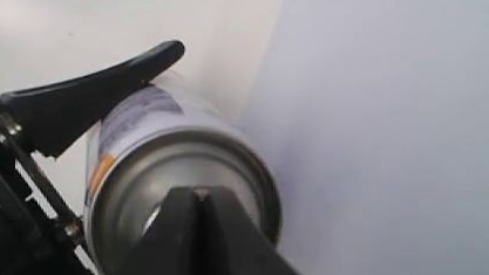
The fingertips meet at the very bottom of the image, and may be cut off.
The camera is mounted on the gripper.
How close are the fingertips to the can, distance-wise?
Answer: 3.2 cm.
